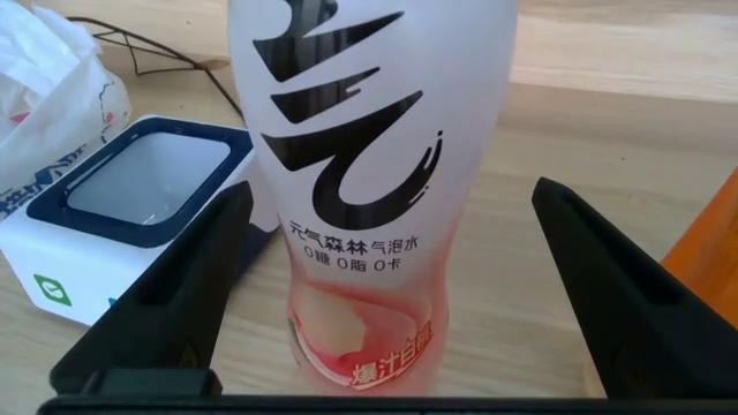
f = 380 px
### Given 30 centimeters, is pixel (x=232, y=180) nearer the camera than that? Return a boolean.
true

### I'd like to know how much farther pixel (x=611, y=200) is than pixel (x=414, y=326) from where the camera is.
Around 16.7 centimeters, I think.

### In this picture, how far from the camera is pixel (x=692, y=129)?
Around 37.4 centimeters.

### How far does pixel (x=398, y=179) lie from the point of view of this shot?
Roughly 7.9 centimeters from the viewpoint.

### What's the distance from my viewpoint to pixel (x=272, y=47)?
Roughly 6.5 centimeters from the viewpoint.

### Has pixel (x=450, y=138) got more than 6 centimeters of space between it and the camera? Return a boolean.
true

